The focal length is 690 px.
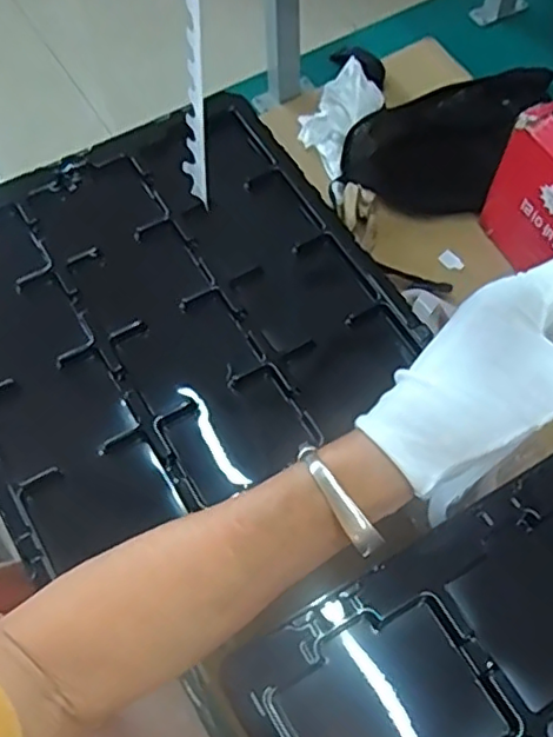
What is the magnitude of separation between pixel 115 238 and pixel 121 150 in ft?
0.29

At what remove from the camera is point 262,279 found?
1.843ft

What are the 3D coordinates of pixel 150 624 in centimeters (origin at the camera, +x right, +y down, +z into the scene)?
(-5.8, 11.7, 31.1)

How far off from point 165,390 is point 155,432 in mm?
33

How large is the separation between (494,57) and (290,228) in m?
0.48

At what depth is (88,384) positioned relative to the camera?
1.727 feet

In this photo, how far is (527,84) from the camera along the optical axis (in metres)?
0.82

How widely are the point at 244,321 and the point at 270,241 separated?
7.6cm

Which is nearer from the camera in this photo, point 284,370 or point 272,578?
point 272,578

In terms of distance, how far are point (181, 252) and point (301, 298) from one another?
0.11 metres

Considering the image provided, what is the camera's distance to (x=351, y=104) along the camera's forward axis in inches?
30.99

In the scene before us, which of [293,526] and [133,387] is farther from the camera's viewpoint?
[133,387]

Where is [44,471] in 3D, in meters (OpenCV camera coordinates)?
(-0.161, 0.072, 0.484)

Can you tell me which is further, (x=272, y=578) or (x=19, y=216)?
(x=19, y=216)

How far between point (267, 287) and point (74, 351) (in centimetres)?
15.6

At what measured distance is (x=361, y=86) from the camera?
799mm

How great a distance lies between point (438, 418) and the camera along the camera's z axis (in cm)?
27.7

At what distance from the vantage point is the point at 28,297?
22.03 inches

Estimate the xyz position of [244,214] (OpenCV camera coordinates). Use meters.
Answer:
(-0.026, -0.126, 0.594)

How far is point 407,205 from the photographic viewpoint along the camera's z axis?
76.4 centimetres

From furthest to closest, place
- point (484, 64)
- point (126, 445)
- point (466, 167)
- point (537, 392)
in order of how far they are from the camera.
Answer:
point (484, 64) → point (466, 167) → point (126, 445) → point (537, 392)

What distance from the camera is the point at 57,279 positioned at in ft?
1.85

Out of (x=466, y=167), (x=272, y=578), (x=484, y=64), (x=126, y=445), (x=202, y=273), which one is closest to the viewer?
(x=272, y=578)
